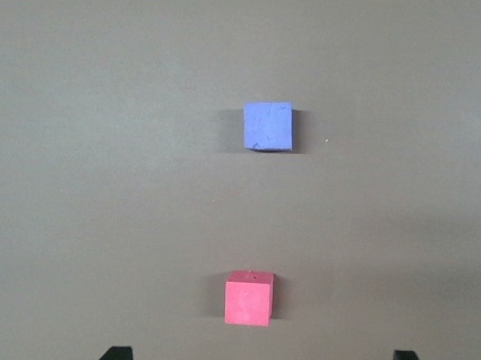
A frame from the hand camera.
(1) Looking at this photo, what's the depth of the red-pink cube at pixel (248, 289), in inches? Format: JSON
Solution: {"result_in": 23.2}
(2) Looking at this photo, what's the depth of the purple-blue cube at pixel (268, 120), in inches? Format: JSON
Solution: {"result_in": 22.4}
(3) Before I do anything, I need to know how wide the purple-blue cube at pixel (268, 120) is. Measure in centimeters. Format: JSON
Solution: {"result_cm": 6.0}
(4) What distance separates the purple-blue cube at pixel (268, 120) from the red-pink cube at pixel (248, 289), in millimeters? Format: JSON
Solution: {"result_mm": 225}
